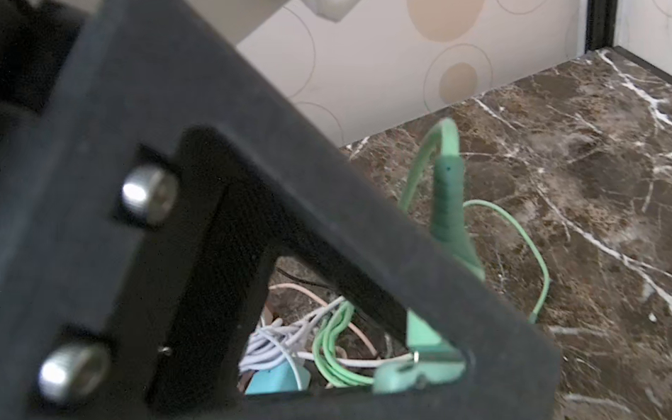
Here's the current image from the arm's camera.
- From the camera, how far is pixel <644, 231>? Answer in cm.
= 36.1
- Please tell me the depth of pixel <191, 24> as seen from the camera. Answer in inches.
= 2.7
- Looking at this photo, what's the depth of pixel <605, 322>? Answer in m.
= 0.314
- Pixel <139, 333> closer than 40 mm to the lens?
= no
